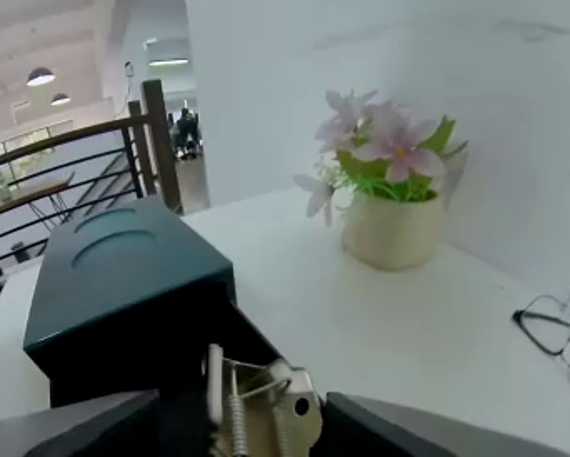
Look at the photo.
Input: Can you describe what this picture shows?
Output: A gripper is at a dark box on a white surface, with a pot of artificial-looking pink flowers and a pair of glasses to the right and a railing in the background.
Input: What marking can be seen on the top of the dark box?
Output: It has curved, arc-shaped outlines on it.
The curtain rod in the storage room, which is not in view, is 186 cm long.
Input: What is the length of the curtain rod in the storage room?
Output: 186 cm
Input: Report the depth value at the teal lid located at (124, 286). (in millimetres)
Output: 144 mm
